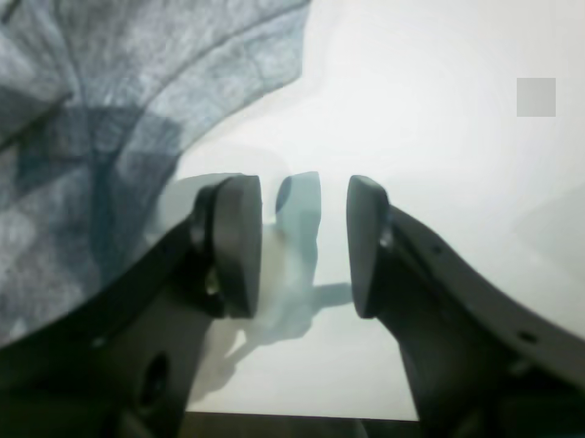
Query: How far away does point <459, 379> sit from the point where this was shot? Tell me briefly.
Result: Maybe 5.9 centimetres.
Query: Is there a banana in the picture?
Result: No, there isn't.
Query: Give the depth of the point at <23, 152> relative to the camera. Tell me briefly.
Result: Looks like 10.3 centimetres.
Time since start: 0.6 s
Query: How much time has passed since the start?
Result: 0.6 seconds have passed since the start.
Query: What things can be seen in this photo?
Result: A grey-blue cloth, a white surface and two dark gripper fingers are in view.
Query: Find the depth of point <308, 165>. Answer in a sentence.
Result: The depth is 12.9 centimetres.
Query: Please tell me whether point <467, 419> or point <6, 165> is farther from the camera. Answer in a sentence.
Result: Point <6, 165> is farther.
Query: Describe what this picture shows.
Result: Two dark gripper fingers are held over a white surface with a crumpled grey-blue cloth lying on the left and shadows falling across it.
